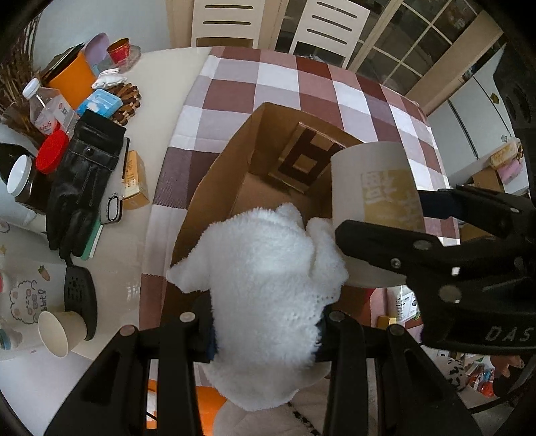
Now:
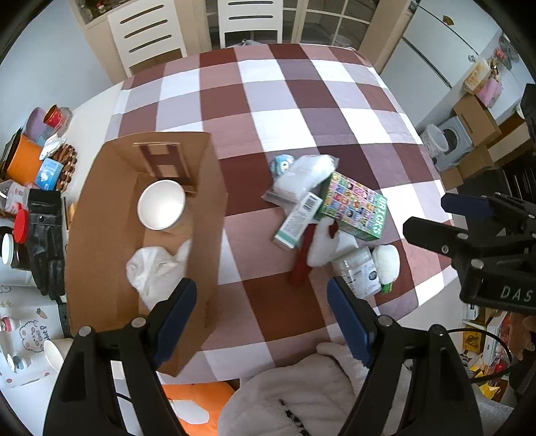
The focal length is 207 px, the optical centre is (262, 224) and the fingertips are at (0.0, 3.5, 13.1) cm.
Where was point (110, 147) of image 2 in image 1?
[263, 110]
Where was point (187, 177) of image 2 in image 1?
[315, 177]
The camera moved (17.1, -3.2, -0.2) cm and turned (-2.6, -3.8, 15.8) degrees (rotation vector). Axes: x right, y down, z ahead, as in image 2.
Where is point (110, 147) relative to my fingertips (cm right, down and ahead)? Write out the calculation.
Same point in image 1: (263, 110)
Lens distortion: too large to triangulate
Estimated depth ≈ 19.1 cm
Right of the camera ≈ -18.9 cm
Down from the camera ≈ -9.6 cm
Offset = (right, down, depth) - fingertips = (-18.9, -9.6, 19.1) - (0.0, 3.5, 13.1) = (-18.9, -13.1, 6.0) cm
Between the fingers? no
